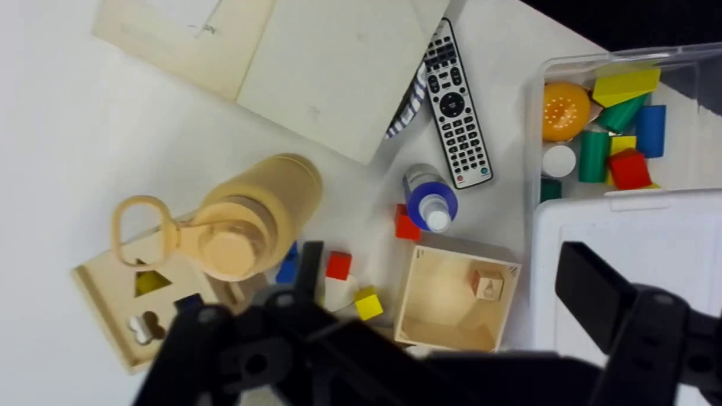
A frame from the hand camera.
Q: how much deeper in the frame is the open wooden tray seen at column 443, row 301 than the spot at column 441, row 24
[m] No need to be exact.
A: 0.11 m
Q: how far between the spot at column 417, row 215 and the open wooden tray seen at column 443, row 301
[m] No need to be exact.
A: 0.22 m
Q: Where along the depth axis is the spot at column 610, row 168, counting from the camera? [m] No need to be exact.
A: 0.53 m
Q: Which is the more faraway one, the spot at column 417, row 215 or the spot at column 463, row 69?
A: The spot at column 463, row 69
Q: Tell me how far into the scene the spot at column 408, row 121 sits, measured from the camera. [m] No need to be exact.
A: 0.52 m
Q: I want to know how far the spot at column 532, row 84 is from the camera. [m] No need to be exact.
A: 0.54 m
